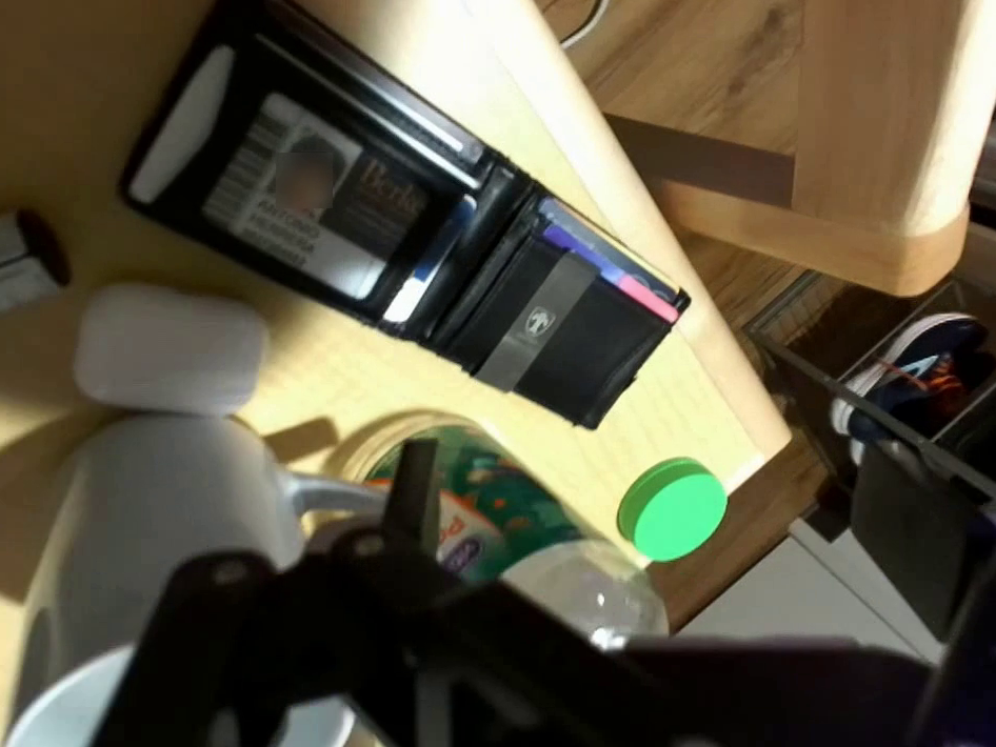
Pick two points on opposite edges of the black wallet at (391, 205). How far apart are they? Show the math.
Actual span ≈ 22.1 cm
Endpoints: (172, 83), (651, 350)
Span in the image = √((651 - 172)² + (350 - 83)²) = 548 px
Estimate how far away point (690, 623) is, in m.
1.937
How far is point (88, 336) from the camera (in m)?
0.257
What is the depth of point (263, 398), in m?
0.308
